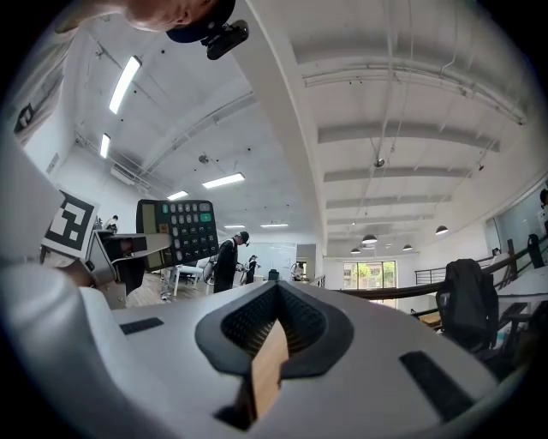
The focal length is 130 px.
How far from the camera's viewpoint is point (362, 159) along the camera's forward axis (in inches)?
112.42

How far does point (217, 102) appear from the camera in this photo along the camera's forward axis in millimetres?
1688

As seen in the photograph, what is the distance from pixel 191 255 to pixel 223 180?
114.77 inches

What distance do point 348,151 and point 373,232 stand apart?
5518mm

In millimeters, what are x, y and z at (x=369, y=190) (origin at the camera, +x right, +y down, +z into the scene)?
(3188, -932, 3850)

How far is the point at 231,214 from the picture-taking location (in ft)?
23.170

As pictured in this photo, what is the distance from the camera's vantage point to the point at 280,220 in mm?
6731

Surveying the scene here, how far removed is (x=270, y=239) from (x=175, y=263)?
681.8 centimetres

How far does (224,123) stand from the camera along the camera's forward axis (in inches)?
88.75

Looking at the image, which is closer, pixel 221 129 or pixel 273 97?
pixel 273 97

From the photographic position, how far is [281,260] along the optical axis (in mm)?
6337

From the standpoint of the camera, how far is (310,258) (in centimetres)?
602.3

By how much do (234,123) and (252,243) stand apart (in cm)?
597.4

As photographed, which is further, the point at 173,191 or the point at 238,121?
the point at 173,191

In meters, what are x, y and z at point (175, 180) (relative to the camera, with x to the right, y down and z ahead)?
(-3.952, -1.472, 4.249)

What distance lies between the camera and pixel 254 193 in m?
4.856

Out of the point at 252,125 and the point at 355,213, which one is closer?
the point at 252,125

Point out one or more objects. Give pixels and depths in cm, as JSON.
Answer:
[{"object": "calculator", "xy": [177, 229], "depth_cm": 19.6}]
